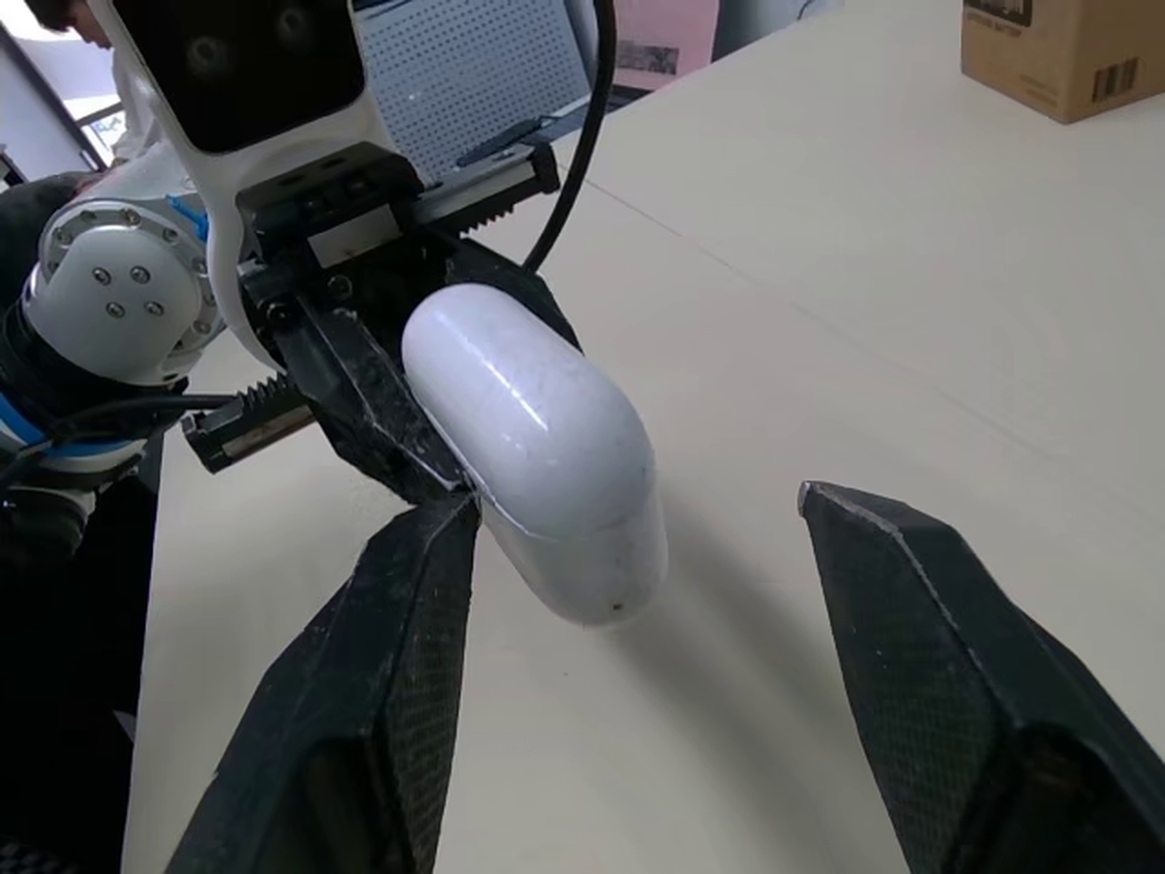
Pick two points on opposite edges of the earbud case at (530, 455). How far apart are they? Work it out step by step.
Actual size ≈ 2.2 cm
Opposite edges: (477, 486), (628, 401)
Size in the image = √((628 - 477)² + (486 - 401)²) = 173 px
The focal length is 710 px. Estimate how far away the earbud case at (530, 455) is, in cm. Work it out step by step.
Depth = focal length · actual size / size in the image = 710 · 2.2 / 173 = 9.0 cm
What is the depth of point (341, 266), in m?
0.16
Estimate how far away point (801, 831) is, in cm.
20.7
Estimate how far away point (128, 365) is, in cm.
24.0
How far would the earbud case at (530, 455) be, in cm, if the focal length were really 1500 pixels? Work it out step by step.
Depth = focal length · actual size / size in the image = 1500 · 2.2 / 173 = 19.1 cm
